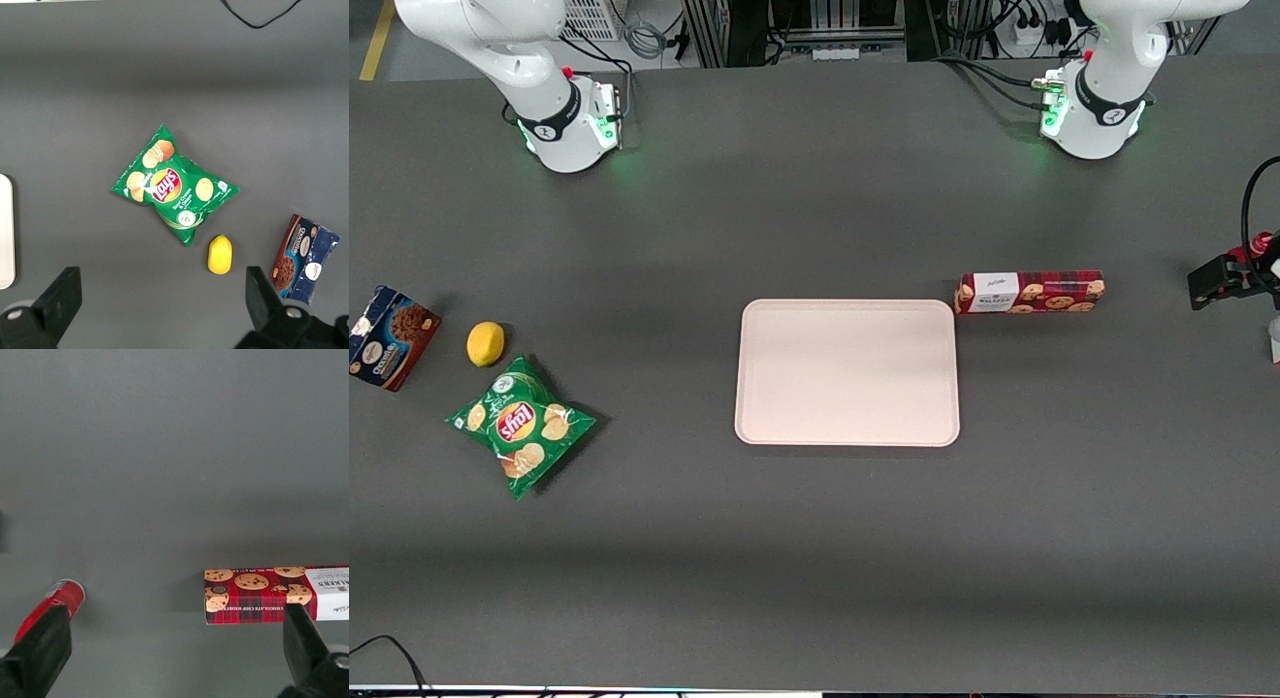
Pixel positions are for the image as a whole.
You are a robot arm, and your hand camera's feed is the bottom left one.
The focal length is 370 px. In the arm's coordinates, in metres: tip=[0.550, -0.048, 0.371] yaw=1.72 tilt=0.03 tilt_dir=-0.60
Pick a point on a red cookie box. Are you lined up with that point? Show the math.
Red cookie box: at (293, 594)
Where the gripper would land: (195, 477)
Error right in the image ≈ 0.125 m
Error up in the image ≈ -0.140 m
Image right, in the arm's axes = (cos(yaw), sin(yaw)) = (cos(1.72), sin(1.72)) = (-0.149, 0.989)
Image up, in the arm's axes = (-sin(yaw), cos(yaw)) = (-0.989, -0.149)
Move = error right * image right + error up * image up = 0.125 * (-0.149, 0.989) + (-0.140) * (-0.989, -0.149) = (0.120, 0.144) m
New position = tip + move = (0.550, -0.048) + (0.120, 0.144) = (0.670, 0.096) m
Length of the move = sqrt(0.120^2 + 0.144^2) = 0.187 m
Lined up (within 0.02 m)? 0.187 >= 0.02, so no
